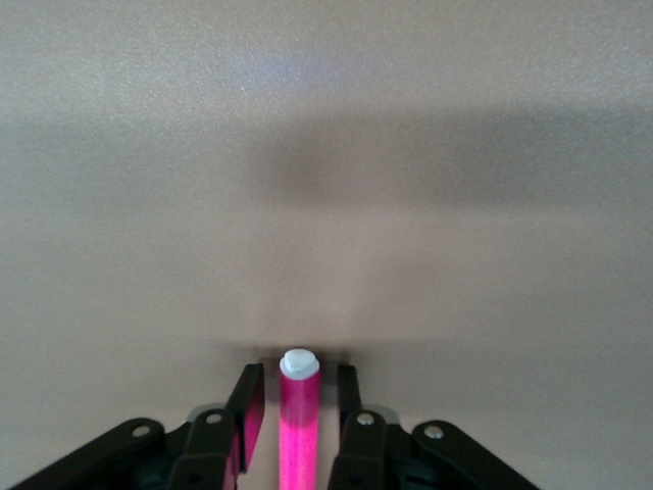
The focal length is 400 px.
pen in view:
Yes.
